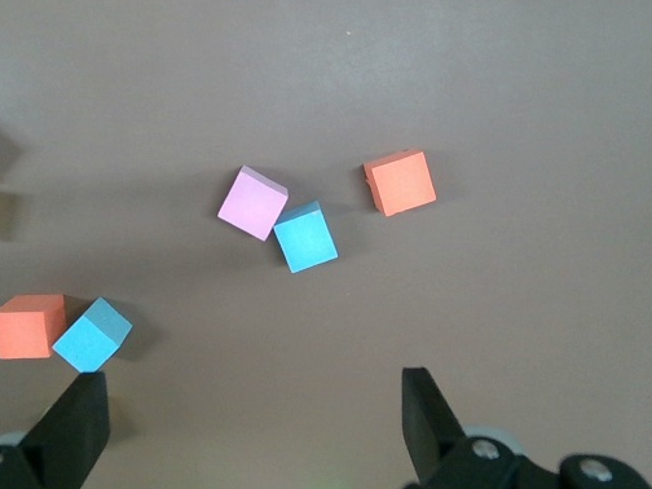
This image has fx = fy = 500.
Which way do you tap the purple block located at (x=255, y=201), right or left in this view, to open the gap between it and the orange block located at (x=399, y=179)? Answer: left
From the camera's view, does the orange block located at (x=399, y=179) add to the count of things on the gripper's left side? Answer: no
